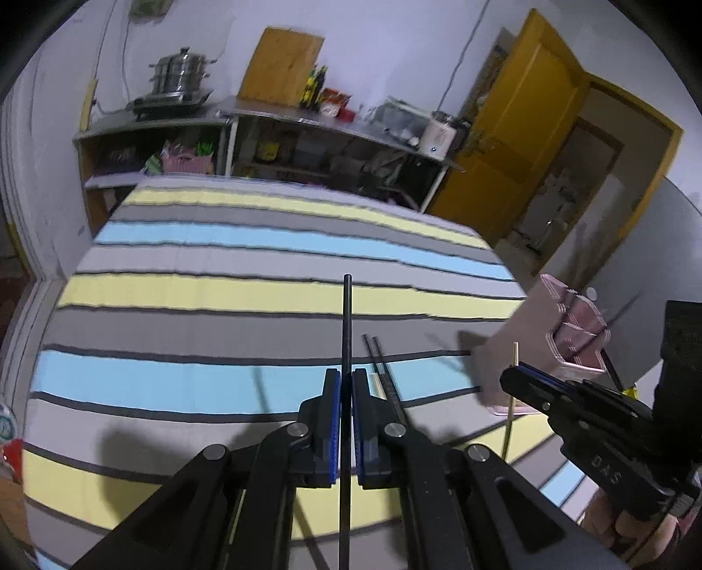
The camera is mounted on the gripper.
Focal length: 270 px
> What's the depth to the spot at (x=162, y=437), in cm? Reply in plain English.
The spot at (x=162, y=437) sits about 15.0cm away.
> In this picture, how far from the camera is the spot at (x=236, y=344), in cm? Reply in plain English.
Somewhere near 22.6cm.
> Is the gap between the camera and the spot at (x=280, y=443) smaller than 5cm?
No
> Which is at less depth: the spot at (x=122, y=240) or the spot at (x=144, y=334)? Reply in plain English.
It's the spot at (x=144, y=334).
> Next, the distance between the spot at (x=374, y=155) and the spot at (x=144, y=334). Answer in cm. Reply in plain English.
Just about 148.4cm.
